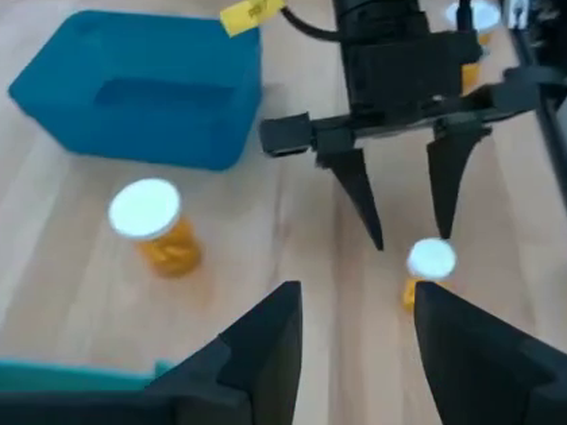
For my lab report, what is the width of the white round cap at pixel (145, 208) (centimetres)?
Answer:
About 4.6 centimetres.
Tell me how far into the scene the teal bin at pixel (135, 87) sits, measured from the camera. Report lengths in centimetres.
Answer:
About 43.8 centimetres.
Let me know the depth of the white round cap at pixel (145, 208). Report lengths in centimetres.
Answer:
About 27.7 centimetres.
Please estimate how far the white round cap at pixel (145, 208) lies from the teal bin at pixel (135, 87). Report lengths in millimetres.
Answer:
About 220 millimetres.
